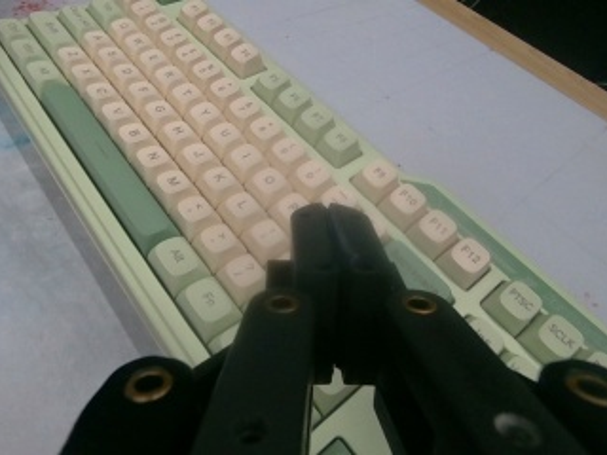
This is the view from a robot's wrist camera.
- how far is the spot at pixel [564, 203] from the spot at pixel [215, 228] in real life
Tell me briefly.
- 23.2 cm
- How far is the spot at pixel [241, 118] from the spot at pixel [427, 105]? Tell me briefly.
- Roughly 16.3 cm in a straight line.
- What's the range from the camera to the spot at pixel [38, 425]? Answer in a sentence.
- The depth is 14.7 cm.
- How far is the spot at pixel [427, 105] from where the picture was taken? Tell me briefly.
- 31.4 cm.
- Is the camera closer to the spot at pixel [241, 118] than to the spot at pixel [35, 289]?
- no
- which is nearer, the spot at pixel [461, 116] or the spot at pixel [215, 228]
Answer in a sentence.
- The spot at pixel [215, 228] is closer to the camera.
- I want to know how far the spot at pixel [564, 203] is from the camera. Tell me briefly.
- Close to 27.5 cm.
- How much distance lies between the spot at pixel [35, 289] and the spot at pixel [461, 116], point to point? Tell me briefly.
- About 29.5 cm apart.
